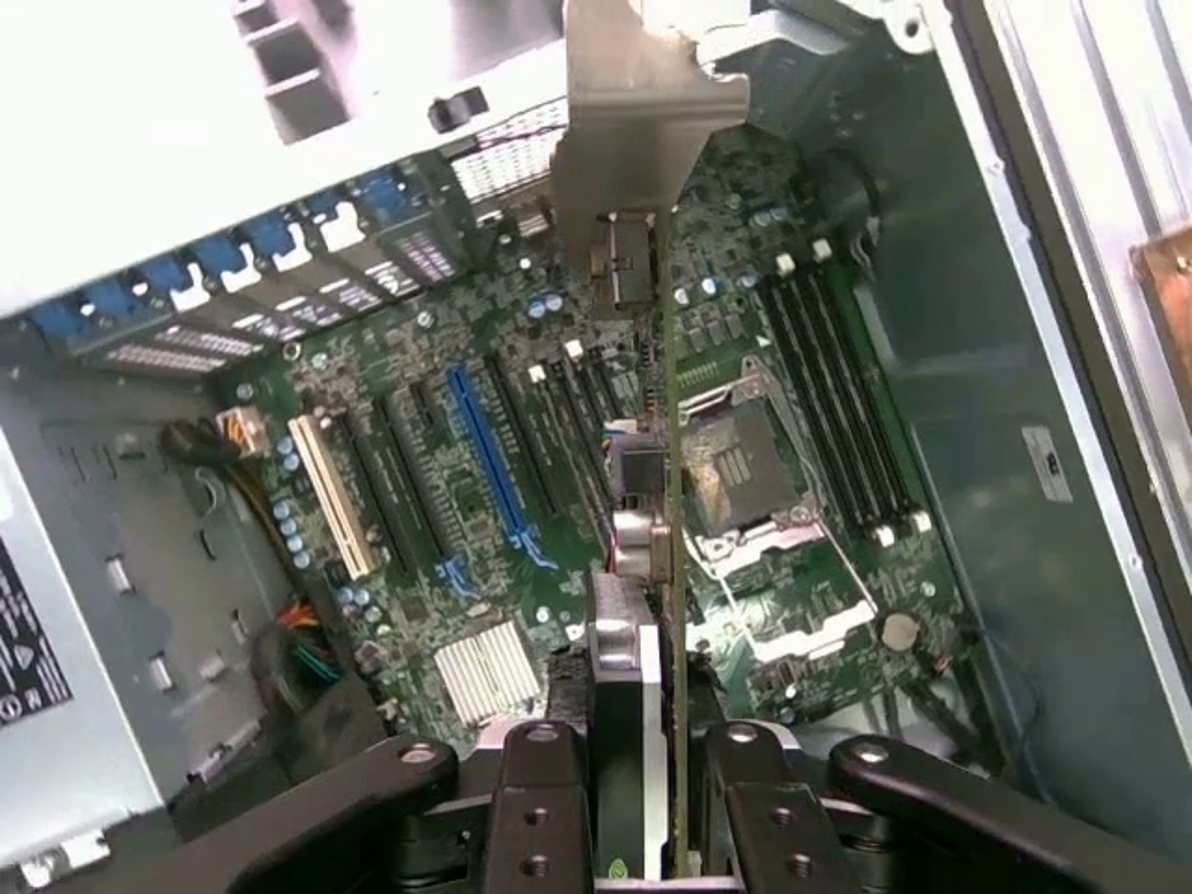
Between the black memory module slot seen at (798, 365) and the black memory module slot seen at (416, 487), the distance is 205 mm.
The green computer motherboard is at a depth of 371 mm.
